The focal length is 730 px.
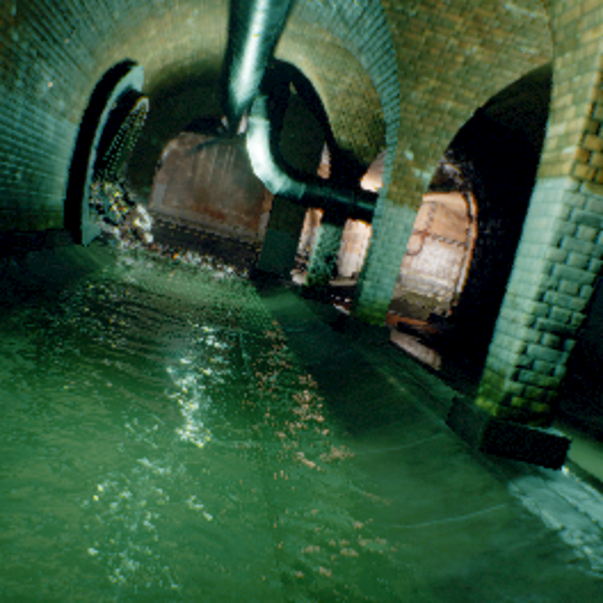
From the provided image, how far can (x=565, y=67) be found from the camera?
16.8 ft

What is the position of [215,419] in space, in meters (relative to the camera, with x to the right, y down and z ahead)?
(-0.69, 0.95, 5.75)

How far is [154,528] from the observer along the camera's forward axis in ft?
11.4

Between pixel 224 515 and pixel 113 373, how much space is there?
278 centimetres

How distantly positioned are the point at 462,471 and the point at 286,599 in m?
1.79

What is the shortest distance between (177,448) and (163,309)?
6598 mm

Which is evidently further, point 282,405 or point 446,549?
point 282,405

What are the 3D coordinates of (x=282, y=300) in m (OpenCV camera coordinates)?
(-0.41, 0.02, 14.55)

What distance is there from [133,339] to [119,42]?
568cm

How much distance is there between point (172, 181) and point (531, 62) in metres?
26.2

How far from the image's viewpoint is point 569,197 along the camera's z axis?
4861mm

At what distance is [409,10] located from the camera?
868 centimetres

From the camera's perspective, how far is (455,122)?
9577 millimetres

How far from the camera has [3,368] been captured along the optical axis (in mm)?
5026

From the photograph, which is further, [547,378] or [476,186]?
[476,186]

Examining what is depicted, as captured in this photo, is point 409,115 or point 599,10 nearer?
point 599,10

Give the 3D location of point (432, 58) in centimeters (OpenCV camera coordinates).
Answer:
(158, -293, 911)

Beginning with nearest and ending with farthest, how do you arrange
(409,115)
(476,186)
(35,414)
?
(35,414), (409,115), (476,186)

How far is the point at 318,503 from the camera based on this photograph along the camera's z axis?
405cm

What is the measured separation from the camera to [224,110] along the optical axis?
18.1 metres

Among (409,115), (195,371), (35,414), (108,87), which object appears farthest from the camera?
(108,87)

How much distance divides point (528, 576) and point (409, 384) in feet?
12.5

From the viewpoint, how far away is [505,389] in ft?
16.3
